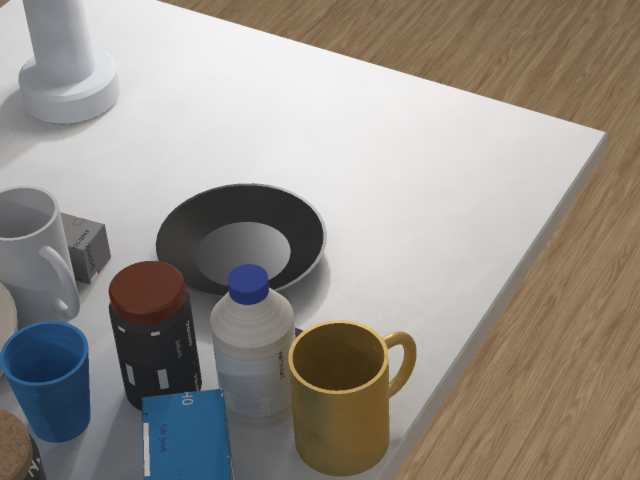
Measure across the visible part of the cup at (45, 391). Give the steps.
Actual span ≈ 9.4 cm
Edges: (43, 321), (47, 441)
Apparent span = √((47 - 43)² + (441 - 321)²) = 120 px
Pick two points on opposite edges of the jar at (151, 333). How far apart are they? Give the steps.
Actual span ≈ 6.0 cm
Edges: (115, 341), (193, 325)
Apparent span = √((193 - 115)² + (341 - 325)²) = 80 px
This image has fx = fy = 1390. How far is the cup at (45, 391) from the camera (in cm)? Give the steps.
Depth = focal length · actual span / apparent span = 1390 · 9.4 / 120 = 108.9 cm
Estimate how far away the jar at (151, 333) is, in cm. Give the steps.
Depth = focal length · actual span / apparent span = 1390 · 6.0 / 80 = 104.2 cm
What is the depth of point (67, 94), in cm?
136.9
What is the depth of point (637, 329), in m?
2.018
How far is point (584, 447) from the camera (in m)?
1.862
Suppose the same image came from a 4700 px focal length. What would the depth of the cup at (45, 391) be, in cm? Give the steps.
Depth = focal length · actual span / apparent span = 4700 · 9.4 / 120 = 368.2 cm
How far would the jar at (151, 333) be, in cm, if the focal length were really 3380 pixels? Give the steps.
Depth = focal length · actual span / apparent span = 3380 · 6.0 / 80 = 253.5 cm
